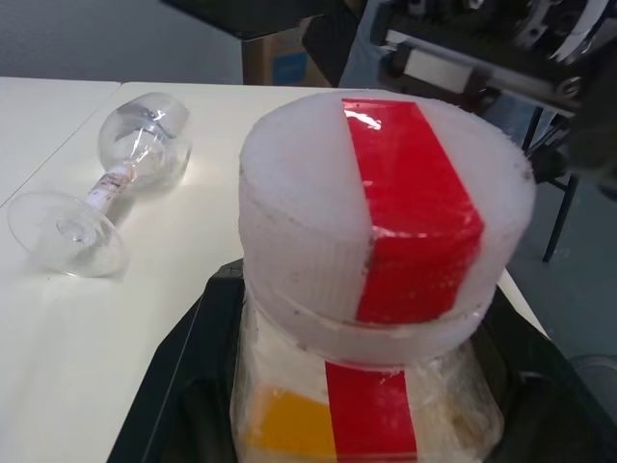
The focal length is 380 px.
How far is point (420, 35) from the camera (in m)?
0.114
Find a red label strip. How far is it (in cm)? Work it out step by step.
Pixel: (369, 409)
Endpoints: (330, 415), (408, 406)
Span in the image = sqrt((408 - 330)^2 + (415 - 406)^2) = 79 px
Actual span: about 1.2 cm
Distance = focal length * actual span / span in the image = 380 * 1.2 / 79 = 5.8 cm
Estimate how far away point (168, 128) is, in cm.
35.0
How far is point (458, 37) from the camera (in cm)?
11.1
